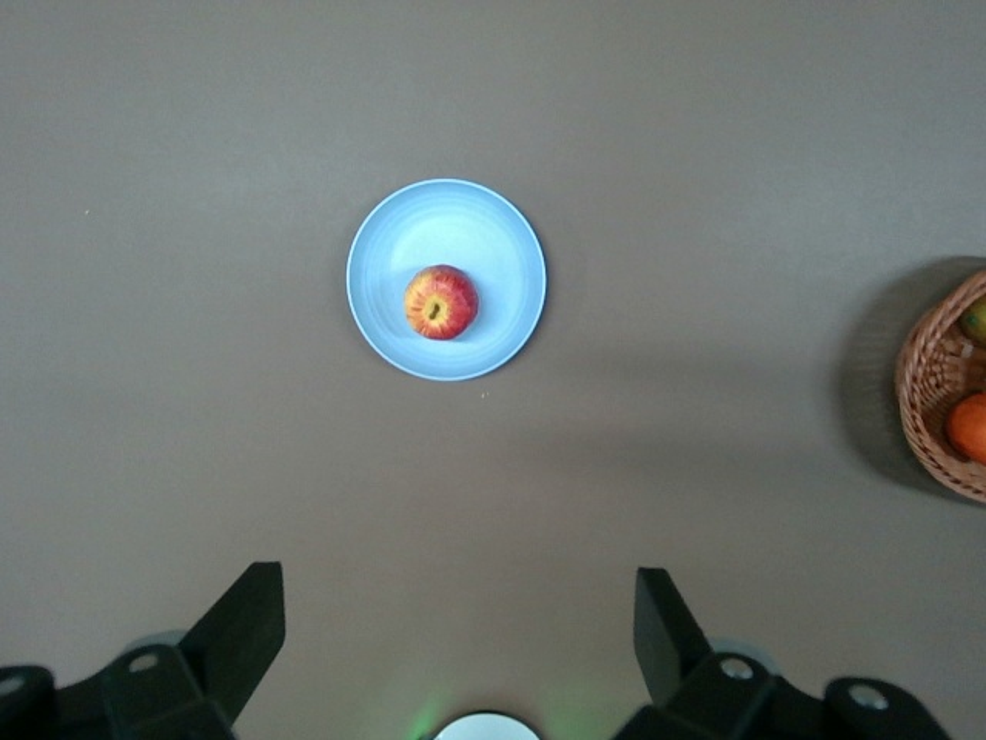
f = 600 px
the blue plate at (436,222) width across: 0.201m.
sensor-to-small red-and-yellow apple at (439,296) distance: 0.562m.
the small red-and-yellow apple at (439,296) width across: 0.070m.
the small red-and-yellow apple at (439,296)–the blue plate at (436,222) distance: 0.091m.
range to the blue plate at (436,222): 0.604m.
